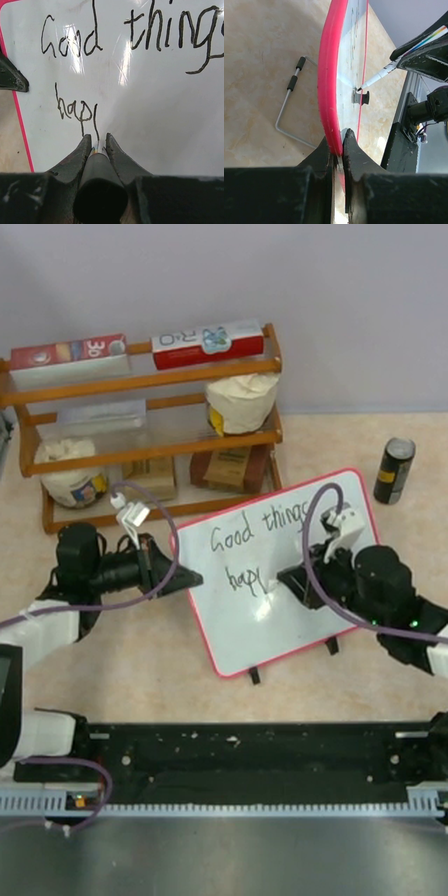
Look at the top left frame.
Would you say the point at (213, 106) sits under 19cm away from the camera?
yes
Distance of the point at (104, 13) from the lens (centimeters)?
15.7cm
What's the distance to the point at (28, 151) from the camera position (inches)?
10.6in
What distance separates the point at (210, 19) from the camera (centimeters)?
12.9cm
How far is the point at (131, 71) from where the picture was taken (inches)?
6.5in
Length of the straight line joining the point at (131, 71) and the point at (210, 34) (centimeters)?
6.4cm
